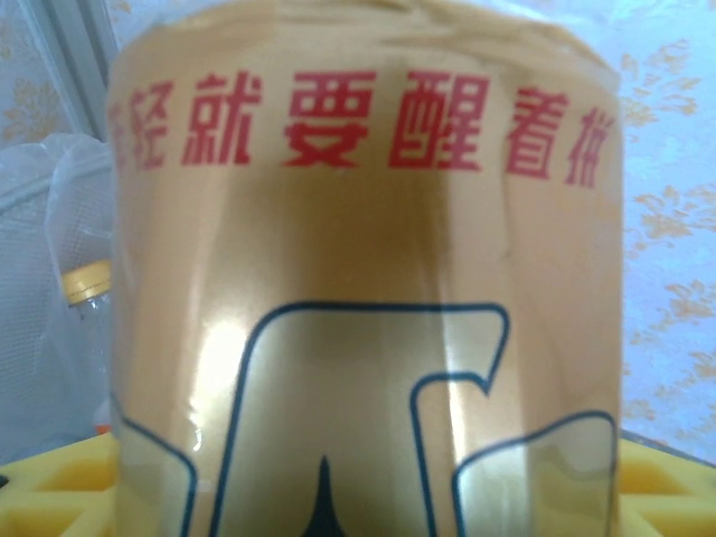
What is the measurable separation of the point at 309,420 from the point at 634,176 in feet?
0.982

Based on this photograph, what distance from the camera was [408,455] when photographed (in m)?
0.055

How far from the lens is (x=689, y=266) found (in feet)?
1.028

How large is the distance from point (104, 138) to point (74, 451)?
36.8 cm

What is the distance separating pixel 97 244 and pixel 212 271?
23.1 cm

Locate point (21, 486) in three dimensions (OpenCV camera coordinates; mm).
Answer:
(-47, 31, 62)

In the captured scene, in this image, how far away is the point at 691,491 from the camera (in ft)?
0.198

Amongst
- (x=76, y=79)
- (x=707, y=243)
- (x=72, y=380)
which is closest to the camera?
(x=72, y=380)

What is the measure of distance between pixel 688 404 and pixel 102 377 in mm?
524

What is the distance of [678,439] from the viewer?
0.487 metres

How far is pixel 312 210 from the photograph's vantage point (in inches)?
2.22

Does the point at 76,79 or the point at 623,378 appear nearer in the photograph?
the point at 76,79

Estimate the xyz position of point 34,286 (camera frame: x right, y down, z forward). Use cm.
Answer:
(-17.1, 0.9, 23.3)

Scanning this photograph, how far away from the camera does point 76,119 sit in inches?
13.80

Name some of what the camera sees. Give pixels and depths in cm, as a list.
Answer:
- brown-label bottle [369,281]: 5.7 cm
- yellow-capped bottle [88,283]: 24.5 cm

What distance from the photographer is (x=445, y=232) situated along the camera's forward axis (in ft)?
0.192

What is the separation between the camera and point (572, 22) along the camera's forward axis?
22.4cm

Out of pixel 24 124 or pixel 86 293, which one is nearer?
pixel 86 293
